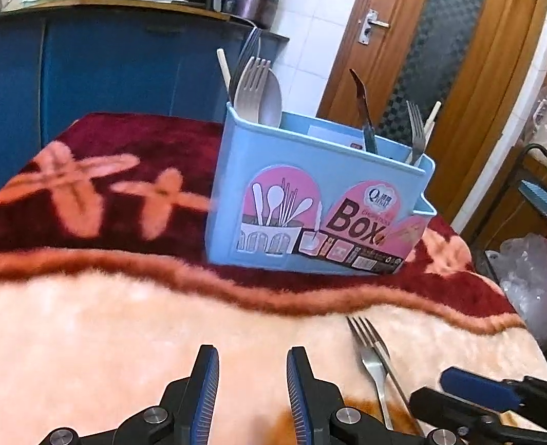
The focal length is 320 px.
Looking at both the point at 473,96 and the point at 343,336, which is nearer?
the point at 343,336

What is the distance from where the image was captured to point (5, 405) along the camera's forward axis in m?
0.10

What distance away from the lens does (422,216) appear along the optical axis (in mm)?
250

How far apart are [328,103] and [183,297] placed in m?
1.42

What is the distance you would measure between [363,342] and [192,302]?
0.12 m

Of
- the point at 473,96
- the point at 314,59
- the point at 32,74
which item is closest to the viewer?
the point at 32,74

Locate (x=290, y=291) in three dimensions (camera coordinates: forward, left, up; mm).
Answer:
(225, -13, -49)

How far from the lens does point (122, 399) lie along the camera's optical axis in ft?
0.41

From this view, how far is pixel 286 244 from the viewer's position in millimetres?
230

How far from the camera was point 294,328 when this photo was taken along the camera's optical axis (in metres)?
0.20

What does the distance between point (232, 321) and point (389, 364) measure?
0.11 metres

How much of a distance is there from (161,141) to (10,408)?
345 millimetres

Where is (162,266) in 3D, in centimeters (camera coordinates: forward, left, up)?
(20.7, 7.6, -2.9)

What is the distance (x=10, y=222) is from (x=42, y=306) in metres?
0.10

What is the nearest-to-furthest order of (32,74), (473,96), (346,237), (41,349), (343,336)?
(41,349), (343,336), (346,237), (32,74), (473,96)

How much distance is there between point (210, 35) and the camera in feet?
3.01

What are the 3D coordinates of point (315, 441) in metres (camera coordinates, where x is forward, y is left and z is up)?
(0.064, -0.011, -0.053)

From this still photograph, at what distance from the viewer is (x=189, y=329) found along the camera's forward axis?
0.567ft

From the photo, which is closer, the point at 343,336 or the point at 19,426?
the point at 19,426

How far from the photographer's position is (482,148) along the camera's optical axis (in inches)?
49.78

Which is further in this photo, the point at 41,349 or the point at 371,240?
the point at 371,240

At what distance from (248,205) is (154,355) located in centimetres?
11.0

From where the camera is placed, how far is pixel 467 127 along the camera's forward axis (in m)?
1.25
